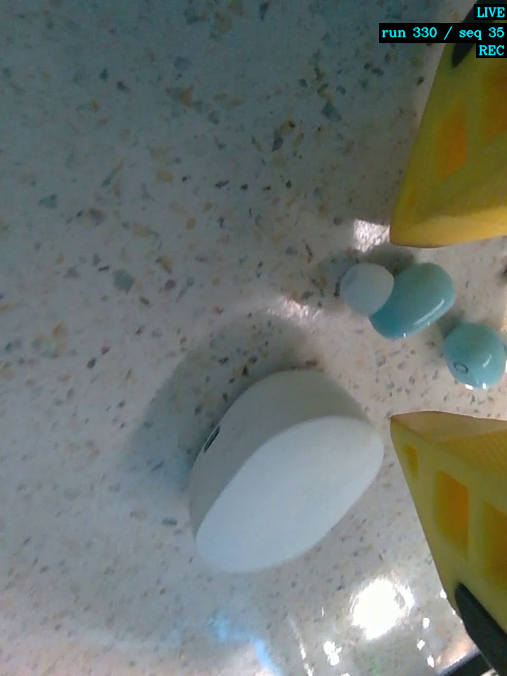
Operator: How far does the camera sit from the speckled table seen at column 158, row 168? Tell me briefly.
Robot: The camera is 8 centimeters from the speckled table seen at column 158, row 168.
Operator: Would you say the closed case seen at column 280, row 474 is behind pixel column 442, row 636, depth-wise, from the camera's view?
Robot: nope
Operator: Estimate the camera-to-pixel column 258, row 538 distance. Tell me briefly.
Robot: Around 11 centimeters.
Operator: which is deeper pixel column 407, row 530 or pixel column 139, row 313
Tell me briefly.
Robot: That's pixel column 407, row 530.
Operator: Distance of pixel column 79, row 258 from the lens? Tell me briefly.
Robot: Close to 8 centimeters.
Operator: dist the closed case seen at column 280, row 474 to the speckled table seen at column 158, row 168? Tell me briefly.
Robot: It comes to 7 centimeters.
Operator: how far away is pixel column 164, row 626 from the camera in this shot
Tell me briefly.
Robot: 17 centimeters from the camera.
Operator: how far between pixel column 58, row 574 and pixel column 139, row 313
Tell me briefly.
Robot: approx 10 centimeters
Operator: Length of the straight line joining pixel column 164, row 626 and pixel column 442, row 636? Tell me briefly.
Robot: roughly 20 centimeters
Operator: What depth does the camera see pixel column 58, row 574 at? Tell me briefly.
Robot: The depth is 13 centimeters.
